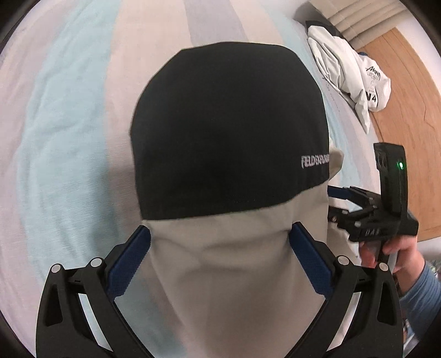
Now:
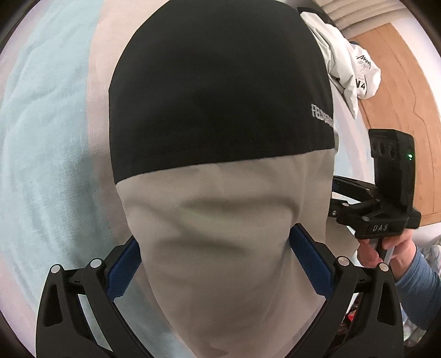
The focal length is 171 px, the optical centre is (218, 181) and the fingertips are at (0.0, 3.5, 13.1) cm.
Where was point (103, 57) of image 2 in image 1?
[119, 95]
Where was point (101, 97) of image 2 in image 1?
[121, 134]
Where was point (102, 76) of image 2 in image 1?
[119, 114]
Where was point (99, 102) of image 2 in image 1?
[120, 138]
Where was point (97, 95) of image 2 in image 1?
[117, 132]
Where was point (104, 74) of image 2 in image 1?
[121, 111]
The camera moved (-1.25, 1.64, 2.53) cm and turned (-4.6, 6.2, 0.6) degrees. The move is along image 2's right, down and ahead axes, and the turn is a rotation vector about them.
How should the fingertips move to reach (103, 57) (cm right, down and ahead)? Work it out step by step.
Same point in image 1: (119, 95)
Lens distortion: too large to triangulate
Depth by eye ~ 11.2 cm
Right of the camera ~ -12.4 cm
Down from the camera ~ -13.2 cm
Offset = (right, down, depth) - fingertips = (-12.4, -13.2, 11.2) - (0.0, 3.5, 13.1) = (-12.4, -16.7, -1.9) cm
Between the fingers? no
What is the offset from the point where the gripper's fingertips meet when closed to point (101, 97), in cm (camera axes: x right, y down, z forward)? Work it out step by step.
Same point in image 1: (121, 134)
Lens distortion: too large to triangulate
Depth by eye ~ 11.4 cm
Right of the camera ~ -10.8 cm
Down from the camera ~ -7.8 cm
Offset = (right, down, depth) - fingertips = (-10.8, -7.8, 11.4) - (0.0, 3.5, 13.1) = (-10.8, -11.3, -1.7) cm
Between the fingers? no
